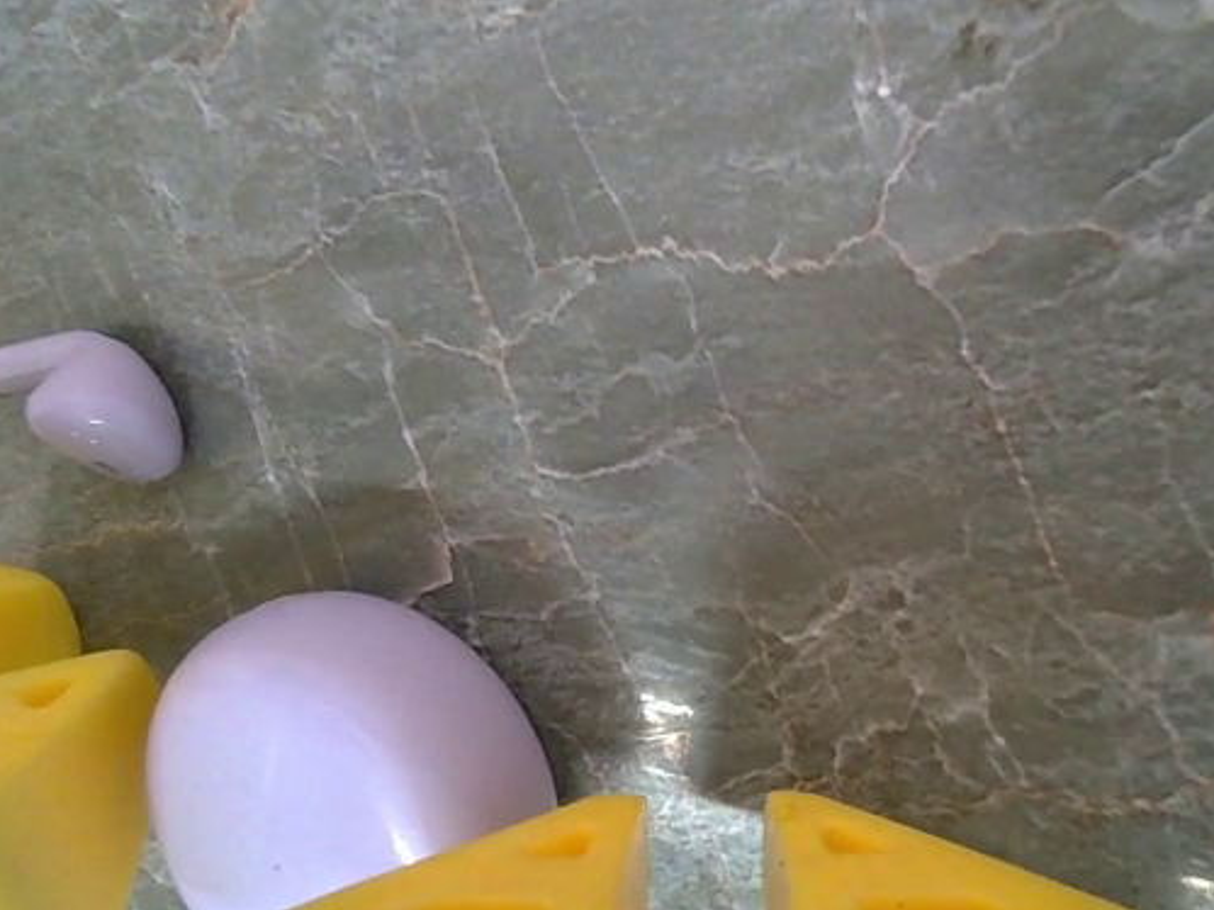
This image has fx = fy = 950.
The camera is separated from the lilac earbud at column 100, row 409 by 10.6 cm.
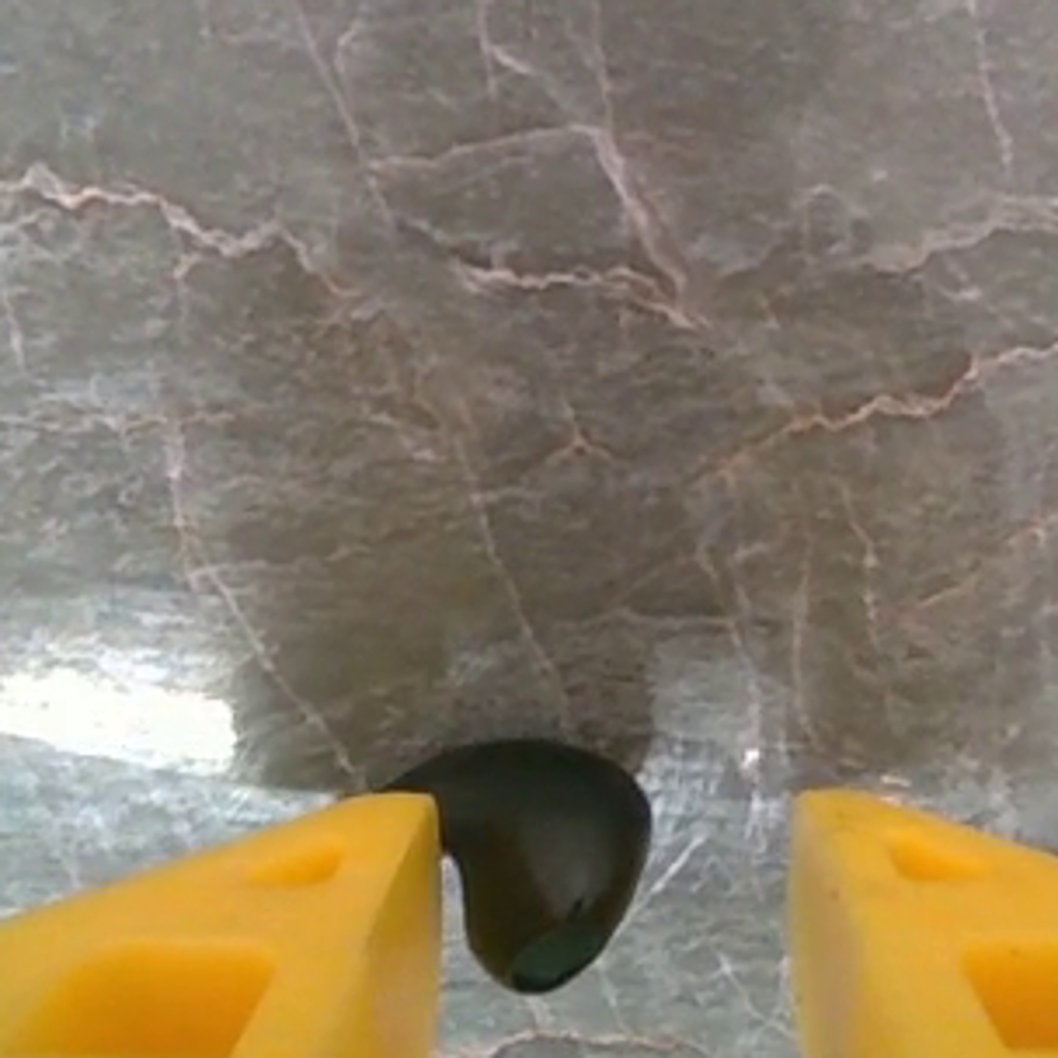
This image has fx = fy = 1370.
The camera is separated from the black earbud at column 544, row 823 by 9.5 cm.
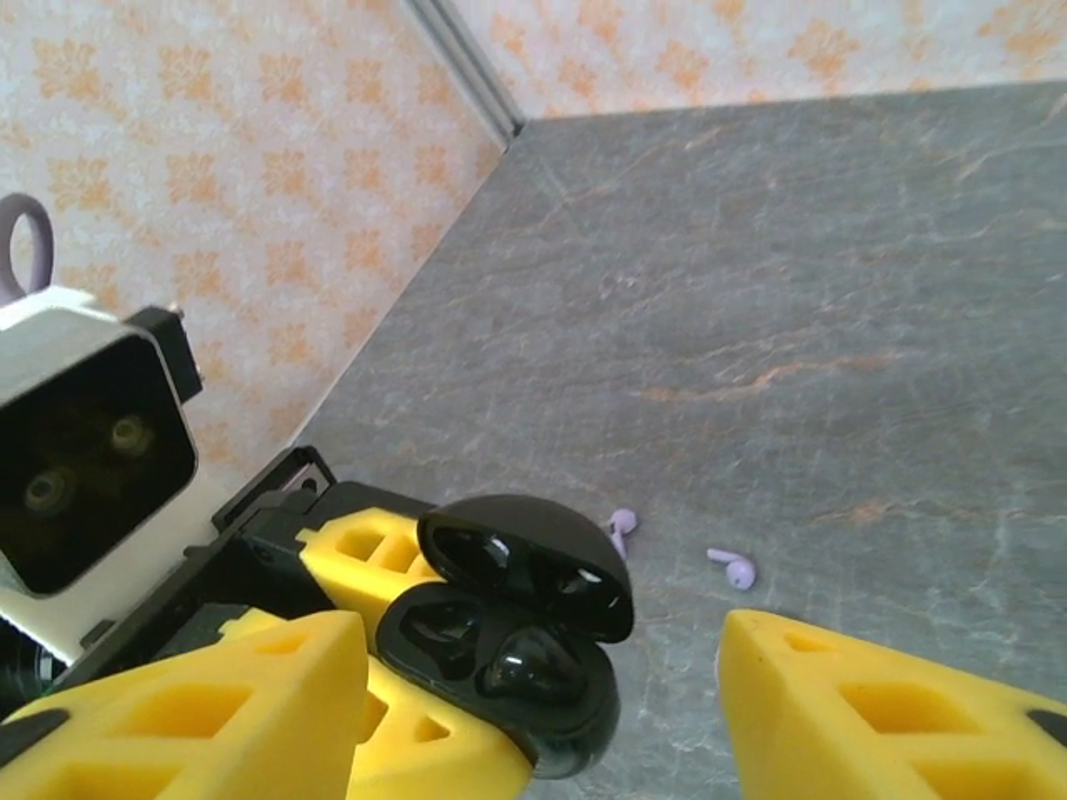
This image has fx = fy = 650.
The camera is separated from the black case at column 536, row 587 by 12.6 cm.
